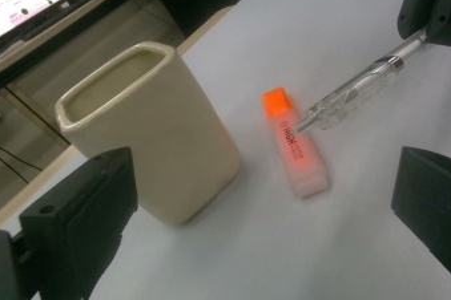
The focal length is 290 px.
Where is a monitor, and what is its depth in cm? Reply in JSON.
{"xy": [11, 8], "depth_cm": 140.7}
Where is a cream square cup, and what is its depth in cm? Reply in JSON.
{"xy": [150, 130], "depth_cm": 16.8}
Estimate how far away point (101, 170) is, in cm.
7.5
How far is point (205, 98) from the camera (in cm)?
19.1
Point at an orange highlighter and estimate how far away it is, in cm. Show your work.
Location: (294, 141)
Endpoints: (278, 147), (309, 136)
Size in pixels = sqrt((309 - 278)^2 + (147 - 136)^2) = 33 px
True size: about 2.4 cm
Depth = focal length * true size / size in pixels = 290 * 2.4 / 33 = 21.1 cm
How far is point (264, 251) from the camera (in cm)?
17.6
